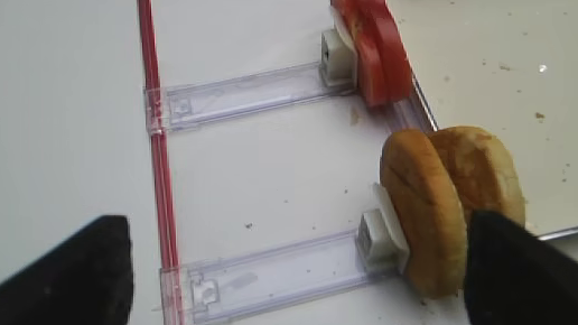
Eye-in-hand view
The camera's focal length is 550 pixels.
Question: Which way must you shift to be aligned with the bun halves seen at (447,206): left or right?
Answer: right

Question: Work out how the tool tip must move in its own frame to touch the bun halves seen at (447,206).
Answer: 0.070m to the right, 0.058m down and 0.119m forward

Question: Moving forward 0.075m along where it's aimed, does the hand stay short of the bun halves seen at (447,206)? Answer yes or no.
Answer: yes

